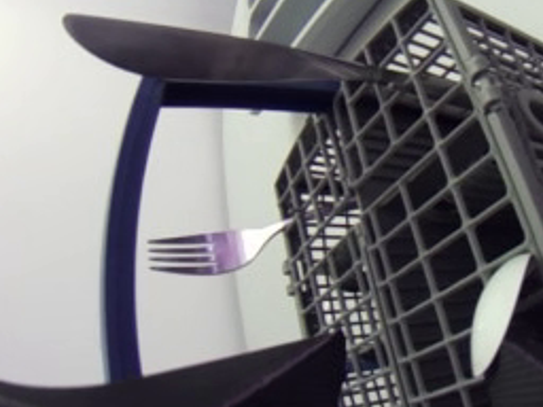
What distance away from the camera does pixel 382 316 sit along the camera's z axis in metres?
0.166

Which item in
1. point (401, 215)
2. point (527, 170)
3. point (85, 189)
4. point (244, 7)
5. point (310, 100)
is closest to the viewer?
point (527, 170)

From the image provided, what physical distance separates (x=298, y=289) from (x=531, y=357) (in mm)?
169

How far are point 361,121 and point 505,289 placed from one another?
0.354 feet

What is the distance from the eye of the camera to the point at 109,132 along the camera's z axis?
2.599 ft

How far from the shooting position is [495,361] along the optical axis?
0.306 feet

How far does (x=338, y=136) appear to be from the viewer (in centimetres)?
20.6

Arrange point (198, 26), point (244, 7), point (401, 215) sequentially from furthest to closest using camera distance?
point (198, 26) > point (244, 7) > point (401, 215)

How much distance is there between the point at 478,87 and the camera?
131 mm

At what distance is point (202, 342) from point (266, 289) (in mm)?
149

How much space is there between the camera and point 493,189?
5.14 inches

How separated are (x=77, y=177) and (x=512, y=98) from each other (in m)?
0.710

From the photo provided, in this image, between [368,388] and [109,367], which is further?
[368,388]

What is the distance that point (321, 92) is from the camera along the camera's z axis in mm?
205

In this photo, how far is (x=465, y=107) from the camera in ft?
0.473

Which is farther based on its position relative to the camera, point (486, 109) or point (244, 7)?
point (244, 7)

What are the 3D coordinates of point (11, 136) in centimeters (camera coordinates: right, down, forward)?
(-44.5, -10.9, 72.0)

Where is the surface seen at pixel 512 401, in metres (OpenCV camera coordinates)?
(0.045, 0.040, 0.080)

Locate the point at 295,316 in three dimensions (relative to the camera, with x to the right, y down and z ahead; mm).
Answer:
(24, 124, 522)

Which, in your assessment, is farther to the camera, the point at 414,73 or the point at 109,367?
the point at 414,73

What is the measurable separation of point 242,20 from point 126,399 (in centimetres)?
83.3

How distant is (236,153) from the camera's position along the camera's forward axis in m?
0.754

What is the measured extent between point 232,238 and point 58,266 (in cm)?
49.5
